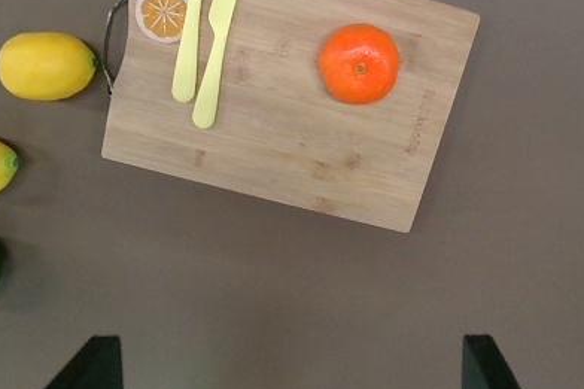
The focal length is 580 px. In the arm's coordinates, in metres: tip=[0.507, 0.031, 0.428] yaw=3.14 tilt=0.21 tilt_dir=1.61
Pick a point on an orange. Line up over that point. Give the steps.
Orange: pixel (361, 54)
Going straight down, the gripper lands at: (315, 67)
Gap right in the image ~ 0.042 m
Gap up in the image ~ 0.022 m
Image right, in the arm's axes = (cos(yaw), sin(yaw)) = (cos(3.14), sin(3.14)) = (-1.000, 0.002)
Image up, in the arm's axes = (-sin(yaw), cos(yaw)) = (-0.002, -1.000)
Move = gap right * image right + gap up * image up = 0.042 * (-1.000, 0.002) + 0.022 * (-0.002, -1.000) = (-0.042, -0.022) m
New position = tip + move = (0.507, 0.031) + (-0.042, -0.022) = (0.465, 0.009) m
Length of the move = sqrt((-0.042)**2 + (-0.022)**2) = 0.047 m
Lined up before the move (within 0.02 m)? 0.047 >= 0.02, so no
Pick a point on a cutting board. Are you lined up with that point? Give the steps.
Cutting board: pixel (288, 145)
Going straight down, the gripper lands at: (315, 67)
Gap right in the image ~ -0.030 m
Gap up in the image ~ -0.079 m
Image right, in the arm's axes = (cos(yaw), sin(yaw)) = (cos(3.14), sin(3.14)) = (-1.000, 0.002)
Image up, in the arm's axes = (-sin(yaw), cos(yaw)) = (-0.002, -1.000)
Move = gap right * image right + gap up * image up = -0.030 * (-1.000, 0.002) + (-0.079) * (-0.002, -1.000) = (0.030, 0.079) m
New position = tip + move = (0.507, 0.031) + (0.030, 0.079) = (0.537, 0.110) m
Length of the move = sqrt(0.030**2 + 0.079**2) = 0.085 m
Lined up (within 0.02 m)? 0.085 >= 0.02, so no
